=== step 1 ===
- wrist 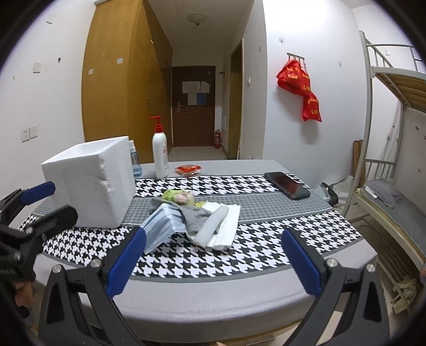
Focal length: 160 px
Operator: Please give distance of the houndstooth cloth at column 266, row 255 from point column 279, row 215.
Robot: Roughly 0.128 m in a straight line.
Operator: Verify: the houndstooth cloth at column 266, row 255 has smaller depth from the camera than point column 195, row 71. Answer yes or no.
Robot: Yes
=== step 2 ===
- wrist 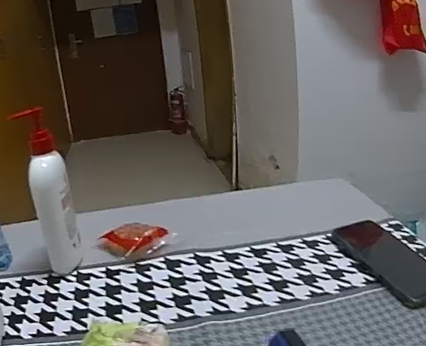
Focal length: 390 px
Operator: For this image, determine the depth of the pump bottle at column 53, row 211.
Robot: I'd estimate 0.402 m.
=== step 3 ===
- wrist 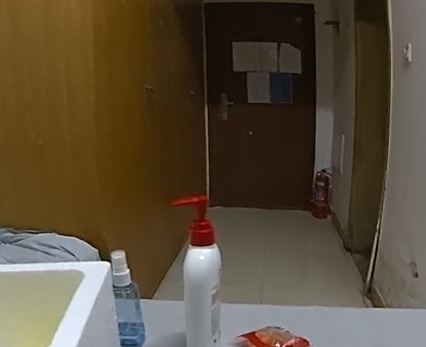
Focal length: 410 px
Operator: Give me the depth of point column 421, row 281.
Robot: Around 1.428 m.
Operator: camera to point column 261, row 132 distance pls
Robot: 3.947 m or so.
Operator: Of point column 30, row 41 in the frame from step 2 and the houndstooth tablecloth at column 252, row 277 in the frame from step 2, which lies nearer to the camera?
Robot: The houndstooth tablecloth at column 252, row 277 in the frame from step 2 is closer to the camera.
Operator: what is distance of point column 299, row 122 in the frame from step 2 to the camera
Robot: That's 1.432 m.
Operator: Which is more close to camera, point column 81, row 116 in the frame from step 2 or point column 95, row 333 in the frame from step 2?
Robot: Point column 95, row 333 in the frame from step 2 is nearer.
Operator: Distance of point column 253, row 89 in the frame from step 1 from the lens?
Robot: Roughly 1.561 m.
